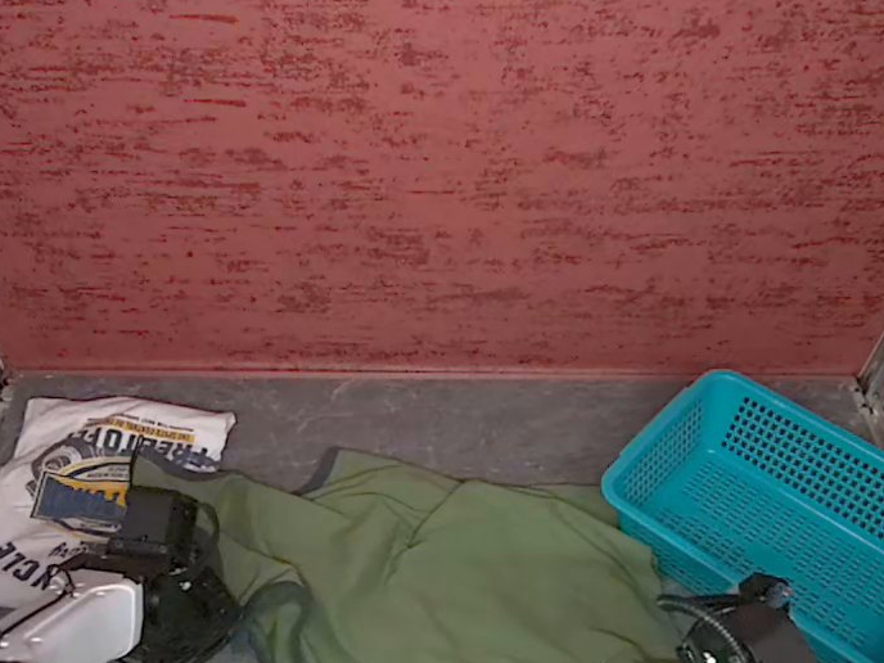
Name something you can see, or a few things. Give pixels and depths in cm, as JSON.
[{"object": "green tank top", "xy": [425, 635], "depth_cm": 99.0}, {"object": "teal plastic basket", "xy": [879, 556], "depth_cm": 106.8}]
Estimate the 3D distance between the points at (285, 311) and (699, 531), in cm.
57.5
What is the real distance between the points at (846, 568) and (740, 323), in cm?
34.2
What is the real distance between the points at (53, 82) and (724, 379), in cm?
80.9
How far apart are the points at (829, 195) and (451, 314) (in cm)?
45.5
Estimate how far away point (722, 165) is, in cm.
103.5
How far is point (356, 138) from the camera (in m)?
0.992
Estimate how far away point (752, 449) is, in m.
1.118
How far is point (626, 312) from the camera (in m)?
1.188
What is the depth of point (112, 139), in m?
0.998
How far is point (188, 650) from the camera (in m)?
0.860
